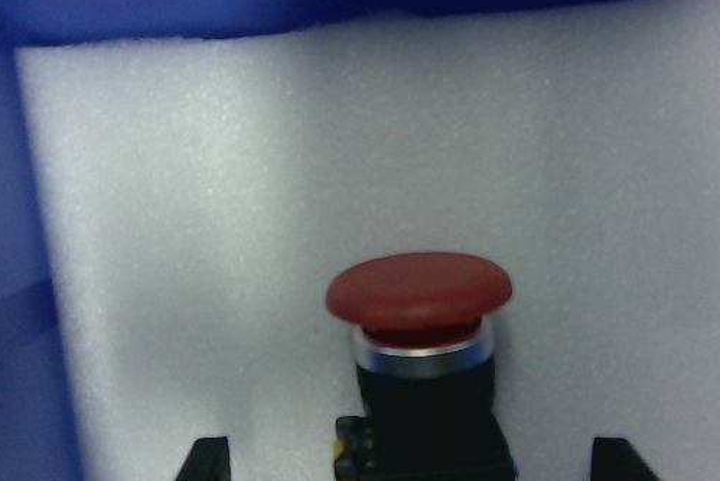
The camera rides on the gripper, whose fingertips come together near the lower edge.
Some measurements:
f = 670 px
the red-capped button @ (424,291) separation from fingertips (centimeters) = 5.2
